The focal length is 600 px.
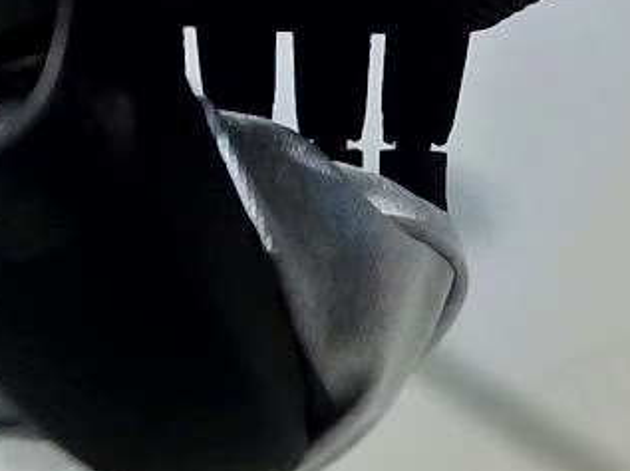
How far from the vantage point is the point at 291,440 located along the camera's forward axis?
0.08 m

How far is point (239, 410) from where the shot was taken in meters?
0.08

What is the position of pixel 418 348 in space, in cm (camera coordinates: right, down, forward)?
(1.8, 1.9, 10.3)

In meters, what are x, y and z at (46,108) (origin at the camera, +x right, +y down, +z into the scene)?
(-0.024, -0.011, 0.053)

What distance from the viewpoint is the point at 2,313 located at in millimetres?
63

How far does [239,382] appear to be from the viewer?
7.5cm

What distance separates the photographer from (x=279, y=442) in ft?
0.27

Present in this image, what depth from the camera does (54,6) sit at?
5.5 cm

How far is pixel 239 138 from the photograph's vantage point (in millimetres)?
80

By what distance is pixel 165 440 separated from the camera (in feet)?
0.25

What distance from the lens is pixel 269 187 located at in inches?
3.25

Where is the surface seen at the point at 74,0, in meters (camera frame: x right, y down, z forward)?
(-0.022, -0.022, 0.054)
